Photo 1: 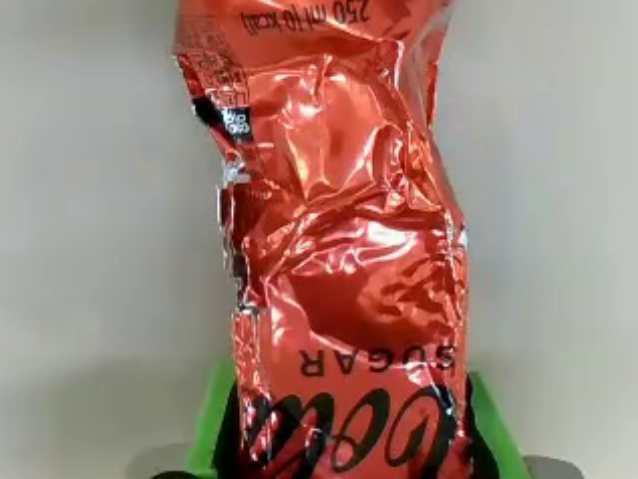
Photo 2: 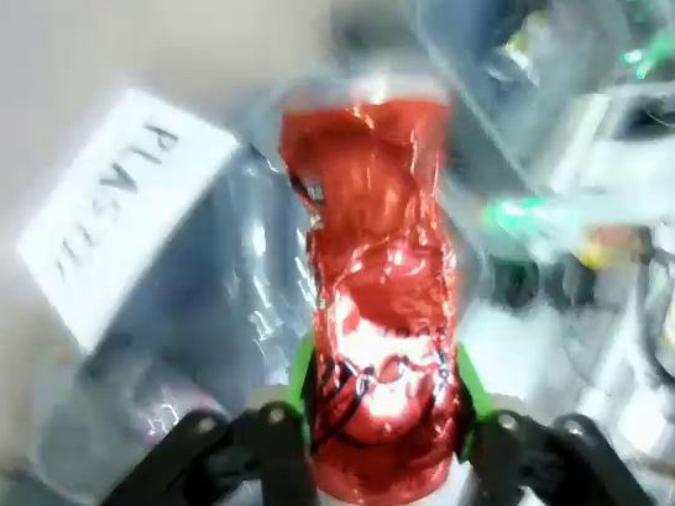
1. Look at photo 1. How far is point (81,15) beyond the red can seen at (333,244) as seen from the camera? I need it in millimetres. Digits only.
26
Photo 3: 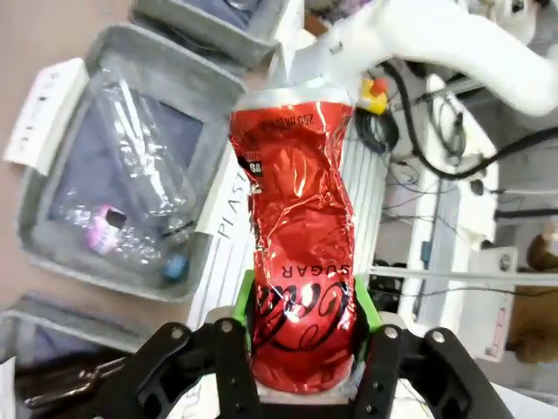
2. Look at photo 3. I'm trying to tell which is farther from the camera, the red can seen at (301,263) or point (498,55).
point (498,55)
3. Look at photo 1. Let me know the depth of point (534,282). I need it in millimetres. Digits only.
159
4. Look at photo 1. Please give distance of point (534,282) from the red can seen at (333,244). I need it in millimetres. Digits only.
63
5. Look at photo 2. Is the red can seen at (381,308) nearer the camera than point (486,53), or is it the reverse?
red can seen at (381,308)
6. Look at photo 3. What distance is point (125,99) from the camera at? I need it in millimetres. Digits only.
380
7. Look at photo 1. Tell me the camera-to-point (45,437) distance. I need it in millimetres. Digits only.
155
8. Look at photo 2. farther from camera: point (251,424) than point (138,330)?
no
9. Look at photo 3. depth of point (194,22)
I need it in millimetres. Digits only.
366
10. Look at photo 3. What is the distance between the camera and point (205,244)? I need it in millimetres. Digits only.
359
